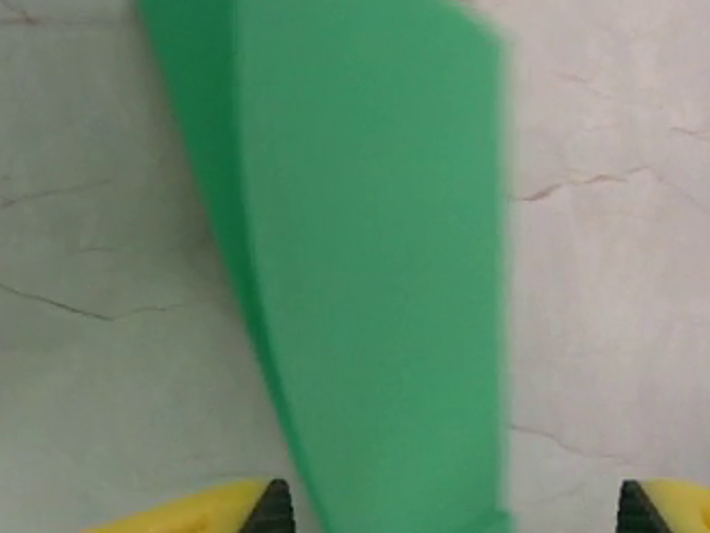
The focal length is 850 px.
Q: Checking: how far is the spot at 670,74 from my camera right now (inches)?
A: approximately 9.5 inches
Q: Checking: how far is the spot at 65,525 from my camera right now (inches)?
A: approximately 6.0 inches
Q: Checking: how far is the spot at 631,372 from my camera right now (inches)?
A: approximately 9.6 inches
Q: Checking: how far is the spot at 80,383 from my camera right now (inches)?
A: approximately 6.0 inches
Q: Checking: how far is the spot at 124,137 from my camera right now (inches)?
A: approximately 5.9 inches
Q: Checking: how far is the spot at 447,365 from my camera right now (inches)?
A: approximately 7.7 inches
Q: What distance is the spot at 372,484 from the camera at (inches)?
A: approximately 7.2 inches
